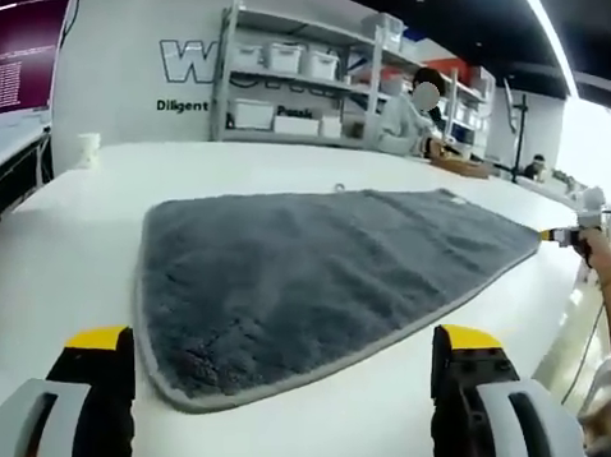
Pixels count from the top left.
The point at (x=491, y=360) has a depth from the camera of 7.0 centimeters.
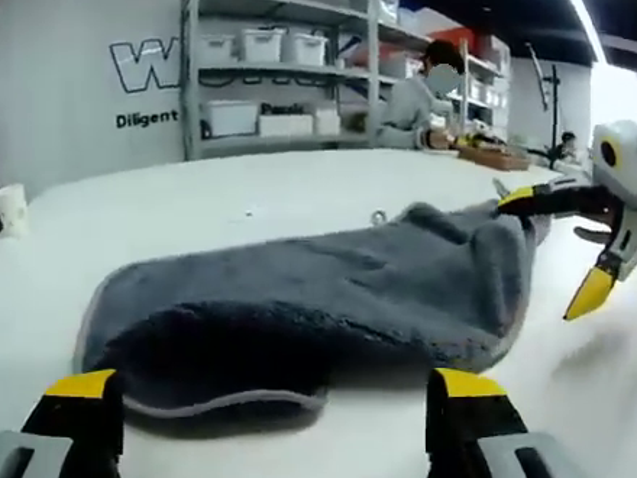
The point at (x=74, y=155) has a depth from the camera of 182.8 centimeters.
